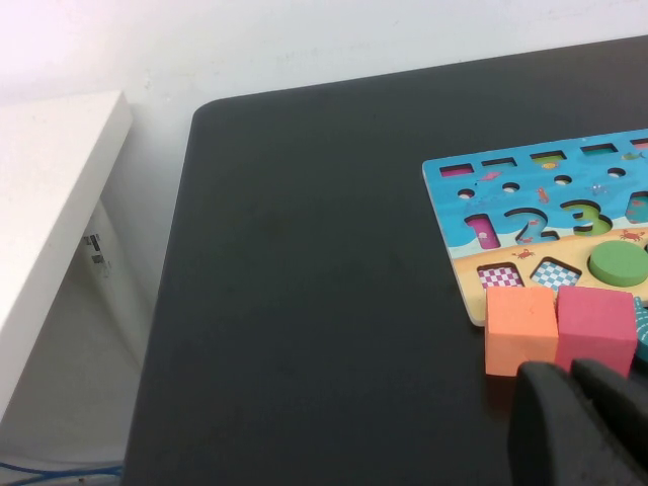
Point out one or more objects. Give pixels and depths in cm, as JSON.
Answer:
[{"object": "orange cube", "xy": [521, 328], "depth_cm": 31.5}, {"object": "white shelf", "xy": [51, 203], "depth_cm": 47.4}]

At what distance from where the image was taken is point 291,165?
51.8 centimetres

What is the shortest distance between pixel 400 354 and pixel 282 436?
80 millimetres

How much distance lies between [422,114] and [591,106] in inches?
5.66

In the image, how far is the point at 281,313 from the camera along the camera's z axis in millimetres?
383

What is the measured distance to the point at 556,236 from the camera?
1.353 ft

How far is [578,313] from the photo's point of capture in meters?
0.319

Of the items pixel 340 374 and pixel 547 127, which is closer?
pixel 340 374

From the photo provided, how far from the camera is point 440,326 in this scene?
14.25 inches

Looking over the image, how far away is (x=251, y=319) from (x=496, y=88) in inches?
13.72

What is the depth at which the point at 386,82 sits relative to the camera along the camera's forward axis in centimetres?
61.9

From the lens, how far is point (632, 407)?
0.095 metres

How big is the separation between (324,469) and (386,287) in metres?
0.129

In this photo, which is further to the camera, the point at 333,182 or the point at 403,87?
the point at 403,87

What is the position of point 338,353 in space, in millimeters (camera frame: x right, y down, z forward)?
(7, 61, 354)

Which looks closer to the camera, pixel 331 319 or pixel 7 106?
pixel 331 319

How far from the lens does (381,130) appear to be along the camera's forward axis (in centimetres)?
54.7

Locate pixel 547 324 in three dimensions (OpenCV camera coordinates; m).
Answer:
(0.112, 0.039, 0.316)
